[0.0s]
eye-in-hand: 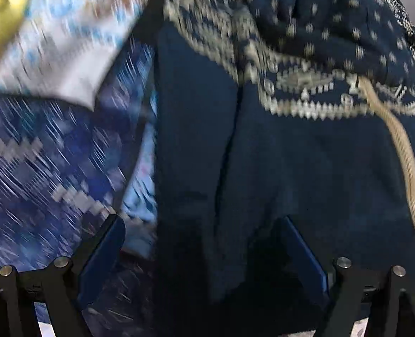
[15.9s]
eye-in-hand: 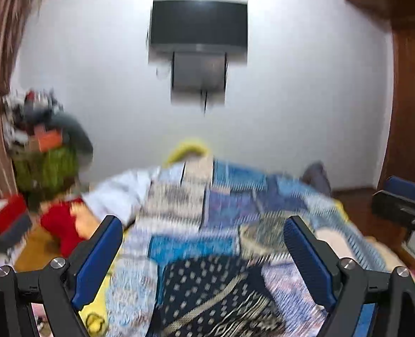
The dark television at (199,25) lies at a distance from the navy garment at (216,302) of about 1660 mm.
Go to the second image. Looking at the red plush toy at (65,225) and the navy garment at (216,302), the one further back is the red plush toy.
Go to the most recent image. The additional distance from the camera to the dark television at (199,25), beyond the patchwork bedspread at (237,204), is 491 mm.
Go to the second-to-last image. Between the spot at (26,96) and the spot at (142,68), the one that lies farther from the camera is the spot at (142,68).
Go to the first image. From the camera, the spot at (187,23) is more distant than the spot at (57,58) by 47 mm.
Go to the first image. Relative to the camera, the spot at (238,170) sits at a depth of 129 mm.
